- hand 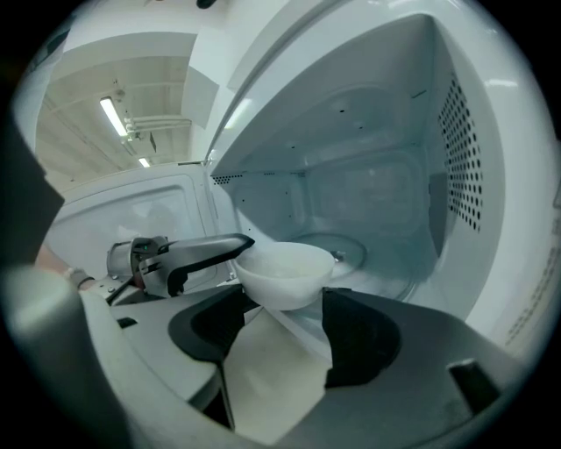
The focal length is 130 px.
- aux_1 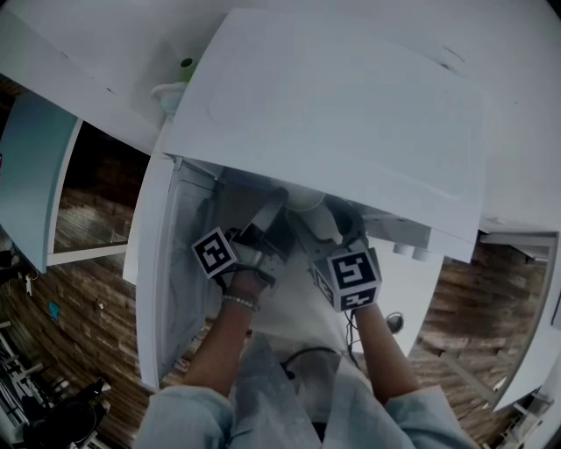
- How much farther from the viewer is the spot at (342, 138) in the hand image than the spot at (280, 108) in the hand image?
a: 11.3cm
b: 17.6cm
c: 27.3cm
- a
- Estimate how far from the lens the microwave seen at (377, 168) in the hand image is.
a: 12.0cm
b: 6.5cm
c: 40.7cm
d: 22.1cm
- d
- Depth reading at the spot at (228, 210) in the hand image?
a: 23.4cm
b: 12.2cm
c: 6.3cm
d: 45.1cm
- a
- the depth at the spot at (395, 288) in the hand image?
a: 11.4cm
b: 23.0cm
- a
